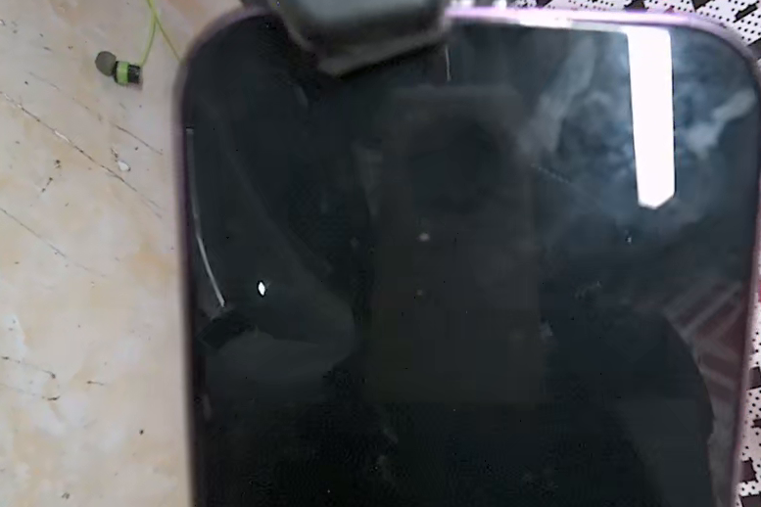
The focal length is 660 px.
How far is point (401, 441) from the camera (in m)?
0.09
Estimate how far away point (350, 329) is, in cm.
8.5
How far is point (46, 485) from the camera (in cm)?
30.6
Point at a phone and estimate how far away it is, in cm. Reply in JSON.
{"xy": [474, 220], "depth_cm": 8.3}
